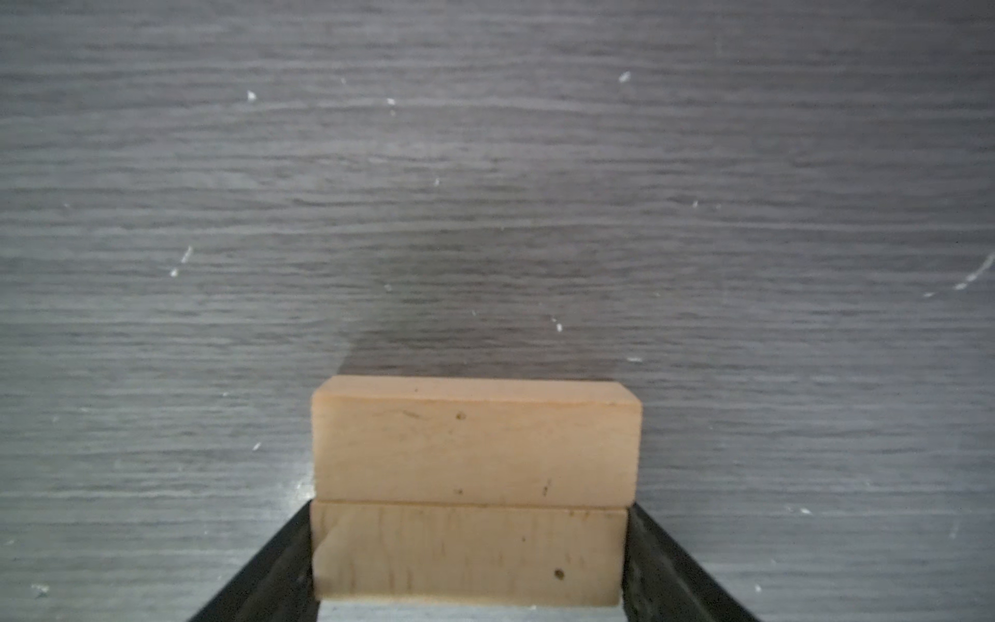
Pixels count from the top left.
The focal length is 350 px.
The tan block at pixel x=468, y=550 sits 1.9cm from the gripper's fingertips.
